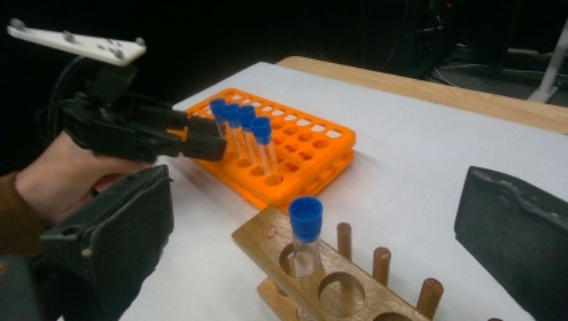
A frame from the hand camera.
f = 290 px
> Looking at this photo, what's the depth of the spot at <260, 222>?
7.4 in
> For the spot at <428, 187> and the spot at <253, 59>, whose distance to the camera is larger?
the spot at <253, 59>
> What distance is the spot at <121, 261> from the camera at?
2.5 in
